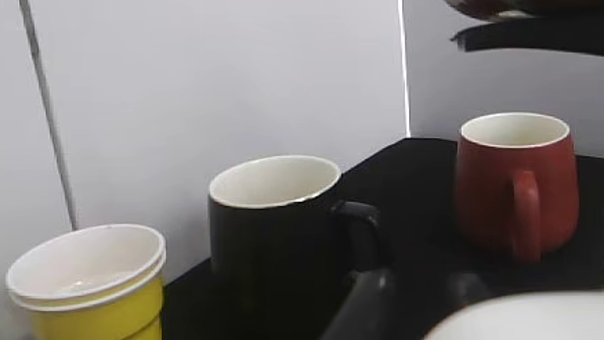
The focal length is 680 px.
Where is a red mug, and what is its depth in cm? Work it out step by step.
Pixel: (517, 205)
Edge pixels: (455, 187), (577, 187)
Size in pixels = 577 - 455 = 122 px
Real size ~ 9.1 cm
Depth = focal length * real size / size in pixels = 680 * 9.1 / 122 = 50.7 cm
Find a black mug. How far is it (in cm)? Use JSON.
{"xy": [286, 245], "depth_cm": 39.9}
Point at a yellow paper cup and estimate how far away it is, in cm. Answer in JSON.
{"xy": [93, 308], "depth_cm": 32.1}
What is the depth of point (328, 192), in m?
0.41
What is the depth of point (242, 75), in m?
0.54
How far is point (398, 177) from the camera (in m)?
0.66
